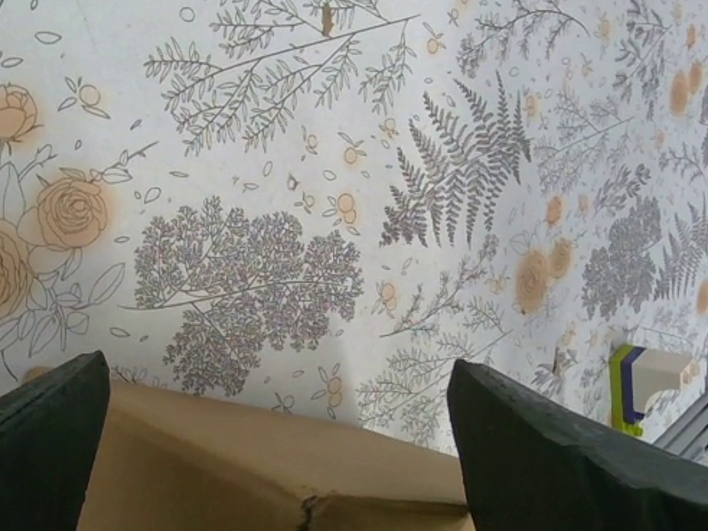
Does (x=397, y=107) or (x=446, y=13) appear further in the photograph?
(x=446, y=13)

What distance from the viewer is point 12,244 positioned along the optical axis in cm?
20.9

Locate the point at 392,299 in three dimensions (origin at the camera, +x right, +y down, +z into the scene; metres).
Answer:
(0.021, 0.020, 0.357)

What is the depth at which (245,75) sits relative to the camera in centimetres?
27.3

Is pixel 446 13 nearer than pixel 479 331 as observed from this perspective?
Yes

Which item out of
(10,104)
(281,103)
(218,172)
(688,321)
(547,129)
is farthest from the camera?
(688,321)

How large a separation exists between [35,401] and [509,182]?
0.371m

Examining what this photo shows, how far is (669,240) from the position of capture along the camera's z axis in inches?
25.15

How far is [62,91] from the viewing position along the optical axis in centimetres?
21.8

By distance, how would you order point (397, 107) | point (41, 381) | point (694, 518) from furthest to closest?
1. point (397, 107)
2. point (41, 381)
3. point (694, 518)

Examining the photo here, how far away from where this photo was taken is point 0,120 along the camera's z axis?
0.203 metres

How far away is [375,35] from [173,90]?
0.407 feet

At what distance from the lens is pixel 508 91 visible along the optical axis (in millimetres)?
417

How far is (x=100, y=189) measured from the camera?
0.231 meters

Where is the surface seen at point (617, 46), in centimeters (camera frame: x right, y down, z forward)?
(20.4, -17.0, 51.6)

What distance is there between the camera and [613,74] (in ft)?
1.695

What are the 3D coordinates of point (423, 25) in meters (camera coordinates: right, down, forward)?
(0.037, -0.131, 0.353)

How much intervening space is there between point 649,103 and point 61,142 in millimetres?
512

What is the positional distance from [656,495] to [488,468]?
55 mm

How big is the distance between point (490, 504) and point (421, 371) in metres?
0.260

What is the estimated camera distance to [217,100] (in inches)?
10.41

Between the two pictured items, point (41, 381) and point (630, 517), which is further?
point (41, 381)

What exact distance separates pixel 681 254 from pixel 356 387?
464mm
